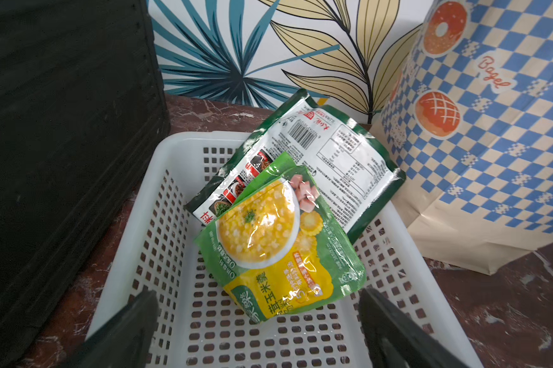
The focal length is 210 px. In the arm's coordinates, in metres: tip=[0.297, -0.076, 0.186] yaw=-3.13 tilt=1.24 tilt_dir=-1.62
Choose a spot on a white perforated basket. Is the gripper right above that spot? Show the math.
White perforated basket: pixel (206, 334)
Where the gripper would land: (230, 350)
Gap right in the picture ~ -0.026 m
Gap up in the picture ~ 0.013 m
Picture right, in the arm's axes = (cos(yaw), sin(yaw)) = (cos(-3.13), sin(-3.13)) = (-1.000, -0.012)
Picture up, in the arm's axes = (-sin(yaw), cos(yaw)) = (0.012, -1.000)
Move = gap right * picture right + gap up * picture up = -0.026 * (-1.000, -0.012) + 0.013 * (0.012, -1.000) = (0.026, -0.013) m
Goal = tip + move = (0.297, -0.076) + (0.026, -0.013) = (0.323, -0.089) m
Distance to move = sqrt(0.026**2 + (-0.013)**2) = 0.029 m
Lined up (within 0.02 m)? 0.029 >= 0.02, so no
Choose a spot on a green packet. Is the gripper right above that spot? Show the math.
Green packet: pixel (278, 252)
Where the gripper would land: (230, 350)
Gap right in the picture ~ 0.039 m
Gap up in the picture ~ 0.069 m
Picture right, in the arm's axes = (cos(yaw), sin(yaw)) = (cos(-3.13), sin(-3.13)) = (-1.000, -0.012)
Picture up, in the arm's axes = (-sin(yaw), cos(yaw)) = (0.012, -1.000)
Move = gap right * picture right + gap up * picture up = 0.039 * (-1.000, -0.012) + 0.069 * (0.012, -1.000) = (-0.038, -0.069) m
Goal = tip + move = (0.297, -0.076) + (-0.038, -0.069) = (0.259, -0.145) m
Distance to move = sqrt((-0.038)**2 + (-0.069)**2) = 0.079 m
Lined up (within 0.02 m)? 0.079 >= 0.02, so no
